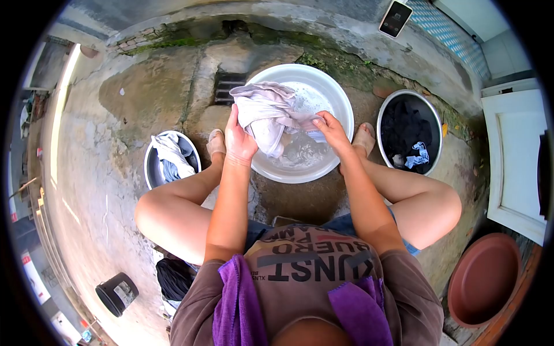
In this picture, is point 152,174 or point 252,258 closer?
point 252,258

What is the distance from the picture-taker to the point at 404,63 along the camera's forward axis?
52.2 centimetres

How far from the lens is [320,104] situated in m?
0.603

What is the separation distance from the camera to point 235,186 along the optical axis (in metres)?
0.373

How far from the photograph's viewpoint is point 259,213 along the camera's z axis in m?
0.775

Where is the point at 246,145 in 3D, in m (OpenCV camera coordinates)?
(-0.076, -0.064, 0.385)

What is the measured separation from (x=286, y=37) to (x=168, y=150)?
2.451 ft

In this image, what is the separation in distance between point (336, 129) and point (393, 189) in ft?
0.722

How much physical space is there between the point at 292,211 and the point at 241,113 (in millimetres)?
520

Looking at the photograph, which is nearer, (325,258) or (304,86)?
(325,258)

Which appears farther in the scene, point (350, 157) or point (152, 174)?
point (152, 174)

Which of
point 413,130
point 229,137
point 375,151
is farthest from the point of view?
point 375,151

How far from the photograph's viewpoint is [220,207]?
36.2cm

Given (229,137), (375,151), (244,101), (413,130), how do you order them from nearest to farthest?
(244,101), (229,137), (413,130), (375,151)

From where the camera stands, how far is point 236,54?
2.385 ft

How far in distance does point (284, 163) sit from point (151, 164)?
2.247ft

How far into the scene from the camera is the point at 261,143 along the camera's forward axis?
1.216ft

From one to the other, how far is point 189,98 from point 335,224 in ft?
2.962

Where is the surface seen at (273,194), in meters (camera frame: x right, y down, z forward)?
(-0.034, 0.086, 0.759)

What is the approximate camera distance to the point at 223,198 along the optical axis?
366 mm

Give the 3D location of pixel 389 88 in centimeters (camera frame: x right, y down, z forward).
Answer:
(49.2, -39.2, 63.5)

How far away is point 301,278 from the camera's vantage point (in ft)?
0.712

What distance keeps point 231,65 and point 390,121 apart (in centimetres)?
77.4
